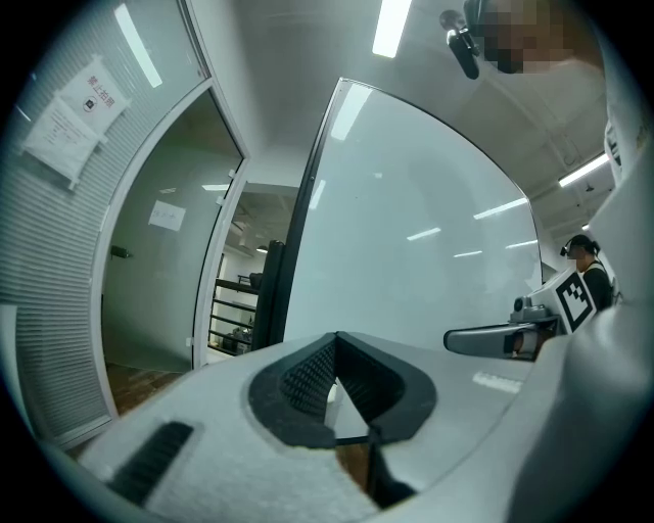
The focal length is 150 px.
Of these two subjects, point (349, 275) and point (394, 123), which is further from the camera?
point (394, 123)

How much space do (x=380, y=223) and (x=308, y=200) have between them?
4.71 inches

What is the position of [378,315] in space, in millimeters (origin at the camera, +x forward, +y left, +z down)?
(217, -73, 82)

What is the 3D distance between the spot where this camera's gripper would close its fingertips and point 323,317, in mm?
97

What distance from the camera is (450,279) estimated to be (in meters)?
0.252

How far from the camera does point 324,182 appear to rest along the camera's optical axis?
9.07 inches

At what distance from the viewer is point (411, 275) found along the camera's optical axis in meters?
0.237

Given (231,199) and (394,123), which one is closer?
(394,123)

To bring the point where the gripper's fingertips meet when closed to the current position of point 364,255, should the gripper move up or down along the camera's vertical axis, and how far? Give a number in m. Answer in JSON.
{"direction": "up", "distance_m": 0.061}

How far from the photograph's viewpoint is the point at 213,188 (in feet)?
3.745

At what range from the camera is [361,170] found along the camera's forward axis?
0.248 m

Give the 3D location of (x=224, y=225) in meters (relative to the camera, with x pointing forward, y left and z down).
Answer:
(1.322, 1.038, -0.349)

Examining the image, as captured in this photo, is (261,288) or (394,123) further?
(394,123)

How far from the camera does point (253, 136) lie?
1.322 meters

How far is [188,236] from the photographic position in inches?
39.57

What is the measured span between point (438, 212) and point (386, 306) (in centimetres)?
22.1

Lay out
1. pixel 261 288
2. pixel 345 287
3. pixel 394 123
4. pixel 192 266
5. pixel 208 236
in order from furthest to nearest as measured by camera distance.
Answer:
1. pixel 208 236
2. pixel 192 266
3. pixel 394 123
4. pixel 345 287
5. pixel 261 288

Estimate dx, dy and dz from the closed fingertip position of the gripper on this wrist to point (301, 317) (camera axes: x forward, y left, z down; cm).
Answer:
(8.7, 4.5, 2.2)

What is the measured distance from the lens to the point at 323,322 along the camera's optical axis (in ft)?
0.660

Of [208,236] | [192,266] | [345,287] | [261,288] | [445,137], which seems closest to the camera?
[261,288]

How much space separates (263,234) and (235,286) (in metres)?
1.413

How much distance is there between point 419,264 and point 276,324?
24.3 cm

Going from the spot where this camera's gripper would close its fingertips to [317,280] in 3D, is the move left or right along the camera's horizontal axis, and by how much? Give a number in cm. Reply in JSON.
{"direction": "left", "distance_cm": 2.5}

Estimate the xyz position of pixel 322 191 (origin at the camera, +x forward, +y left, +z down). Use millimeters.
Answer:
(227, 12, -108)

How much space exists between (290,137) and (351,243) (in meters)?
2.166

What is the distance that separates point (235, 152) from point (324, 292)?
1.835m

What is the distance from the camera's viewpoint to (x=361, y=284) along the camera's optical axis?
0.219m
